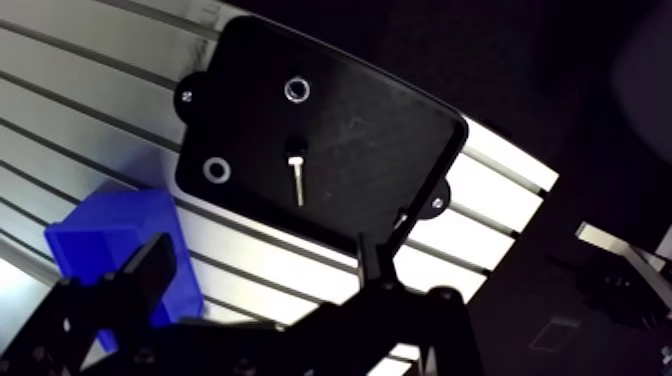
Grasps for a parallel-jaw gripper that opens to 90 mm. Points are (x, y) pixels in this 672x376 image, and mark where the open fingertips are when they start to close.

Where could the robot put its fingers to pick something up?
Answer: [[240, 223], [266, 199]]

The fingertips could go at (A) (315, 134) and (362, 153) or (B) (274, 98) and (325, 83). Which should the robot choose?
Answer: B

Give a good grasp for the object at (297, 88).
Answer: [[274, 75], [322, 98]]

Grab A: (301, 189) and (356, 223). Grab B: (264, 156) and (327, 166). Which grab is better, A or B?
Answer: B

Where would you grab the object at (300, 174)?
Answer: [[282, 178], [316, 179]]

